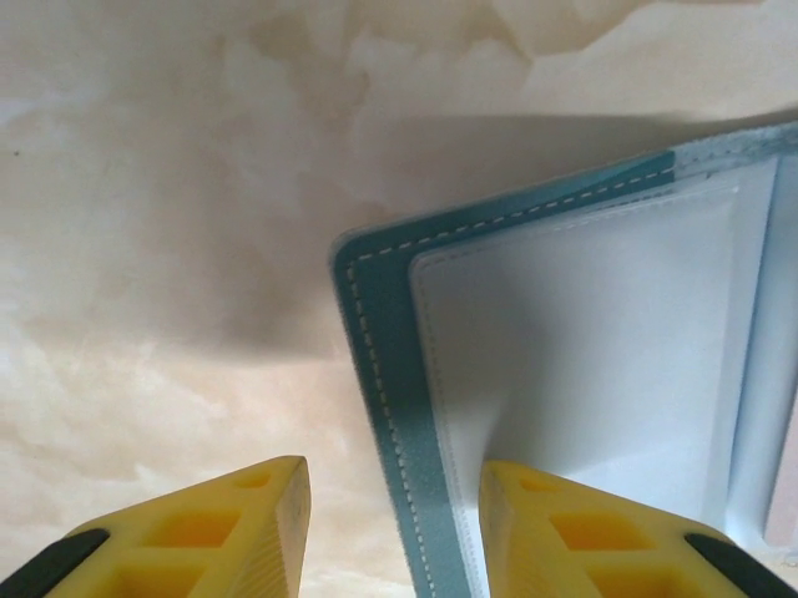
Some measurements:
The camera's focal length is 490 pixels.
**Question:** Looking at this frame, should the TCP go left to align with the pale inner pocket near 586,336?
1. Yes
2. No
**Answer:** 2

**Question:** Estimate how much forward motion is left before the fingertips draw even with the pale inner pocket near 586,336.
1. 12 millimeters
2. 24 millimeters
**Answer:** 1

**Question:** Up or down from the gripper's aim in the wrist cam: how far to the pale inner pocket near 586,336?
1. 25 millimeters up
2. 25 millimeters down
**Answer:** 1

